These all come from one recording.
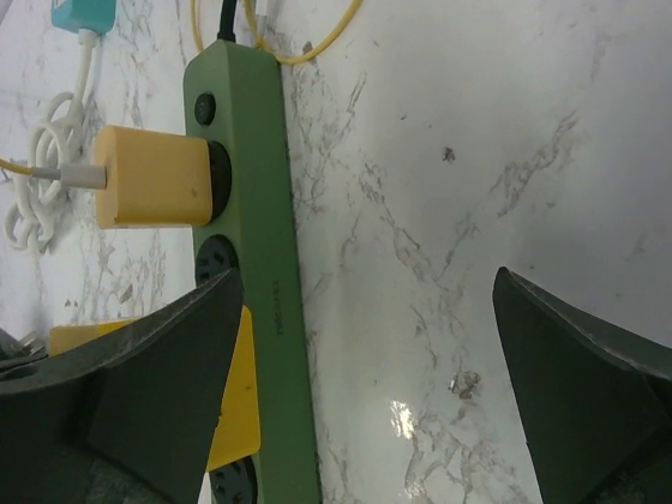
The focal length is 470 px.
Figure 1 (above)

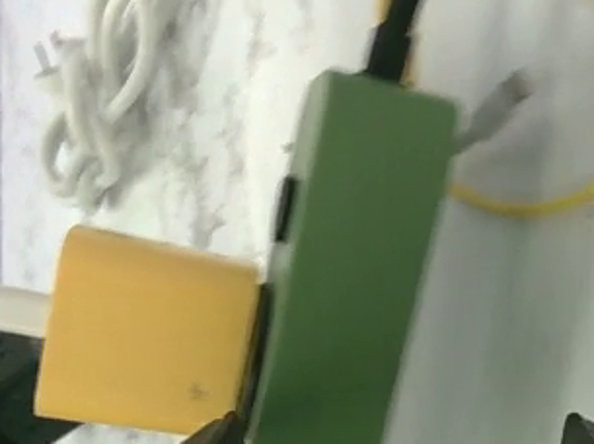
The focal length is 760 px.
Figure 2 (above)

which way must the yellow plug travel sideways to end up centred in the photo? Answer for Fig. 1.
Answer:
right
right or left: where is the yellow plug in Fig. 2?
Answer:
left
